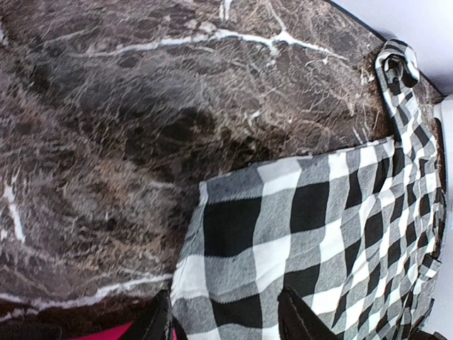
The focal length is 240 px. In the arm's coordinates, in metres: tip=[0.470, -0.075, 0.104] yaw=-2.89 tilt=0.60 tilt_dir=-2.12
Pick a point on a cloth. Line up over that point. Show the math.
Cloth: pixel (337, 227)
Where the gripper would land: (181, 253)
Error right in the picture ≈ 0.155 m
Error up in the picture ≈ -0.005 m (as if seen from straight overhead; perspective puts the point's pixel above the landing spot)
Picture right, in the arm's axes = (cos(yaw), sin(yaw)) = (cos(-2.89), sin(-2.89)) = (-0.969, -0.249)
Picture up, in the arm's axes = (-sin(yaw), cos(yaw)) = (0.249, -0.969)
Move = error right × picture right + error up × picture up = 0.155 × (-0.969, -0.249) + (-0.005) × (0.249, -0.969) = (-0.151, -0.034) m
New position = tip + move = (0.470, -0.075) + (-0.151, -0.034) = (0.319, -0.109) m
Distance to move = √((-0.151)² + (-0.034)²) = 0.155 m
Lined up to begin with (within 0.02 m)? 0.155 ≥ 0.02, so no
